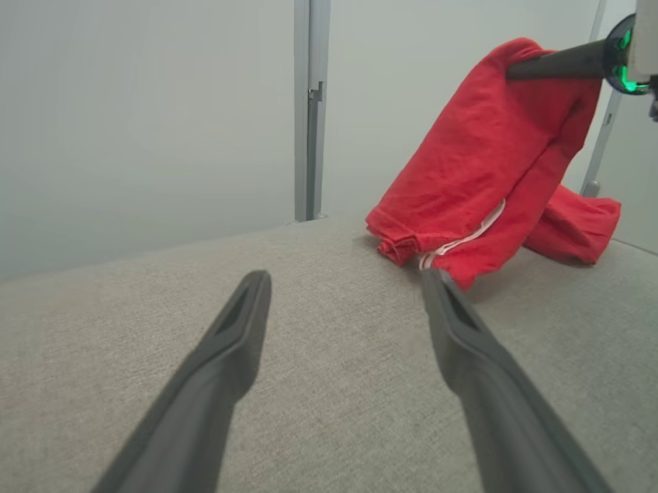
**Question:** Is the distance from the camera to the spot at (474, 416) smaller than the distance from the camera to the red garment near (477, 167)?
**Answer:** Yes.

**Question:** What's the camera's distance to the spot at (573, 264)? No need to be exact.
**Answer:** 35 cm.

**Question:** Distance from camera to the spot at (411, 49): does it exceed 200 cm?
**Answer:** No.

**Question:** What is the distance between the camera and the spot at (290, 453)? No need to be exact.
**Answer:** 16 cm.

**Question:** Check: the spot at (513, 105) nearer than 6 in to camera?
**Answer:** No.

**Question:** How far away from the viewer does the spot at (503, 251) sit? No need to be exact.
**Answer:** 29 cm.

